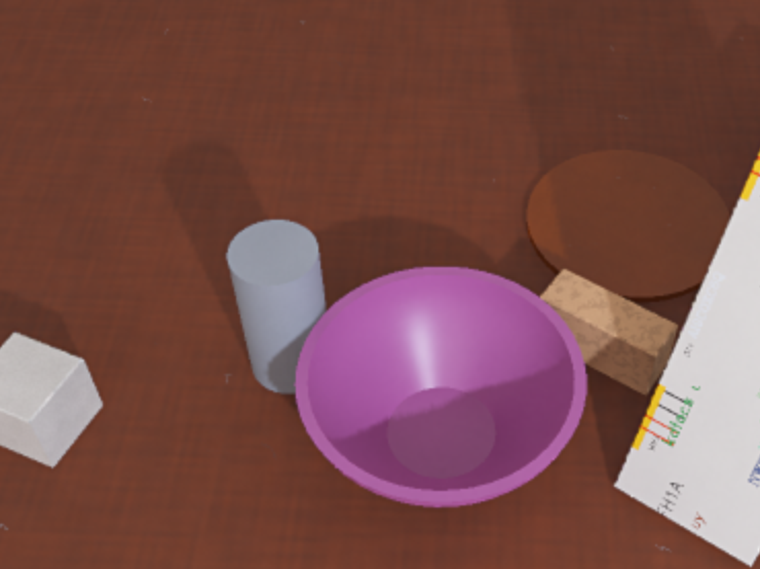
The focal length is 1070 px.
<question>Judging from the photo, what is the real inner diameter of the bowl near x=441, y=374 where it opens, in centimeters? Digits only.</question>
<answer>10</answer>
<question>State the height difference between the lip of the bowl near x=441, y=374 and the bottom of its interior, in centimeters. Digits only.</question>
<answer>4</answer>
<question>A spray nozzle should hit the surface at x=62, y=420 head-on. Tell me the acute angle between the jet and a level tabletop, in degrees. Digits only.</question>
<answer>0</answer>
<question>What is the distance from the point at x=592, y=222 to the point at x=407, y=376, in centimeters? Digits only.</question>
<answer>12</answer>
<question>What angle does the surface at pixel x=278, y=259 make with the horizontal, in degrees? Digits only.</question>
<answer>0</answer>
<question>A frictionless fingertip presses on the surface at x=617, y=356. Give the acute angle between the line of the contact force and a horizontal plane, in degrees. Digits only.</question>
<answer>0</answer>
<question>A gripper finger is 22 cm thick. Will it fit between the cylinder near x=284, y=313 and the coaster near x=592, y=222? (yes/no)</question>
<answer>No</answer>
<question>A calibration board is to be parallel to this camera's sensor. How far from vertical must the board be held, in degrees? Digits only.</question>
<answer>49</answer>
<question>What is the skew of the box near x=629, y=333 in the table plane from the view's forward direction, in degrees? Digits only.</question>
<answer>50</answer>
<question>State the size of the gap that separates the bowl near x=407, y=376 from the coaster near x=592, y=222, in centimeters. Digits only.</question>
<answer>5</answer>
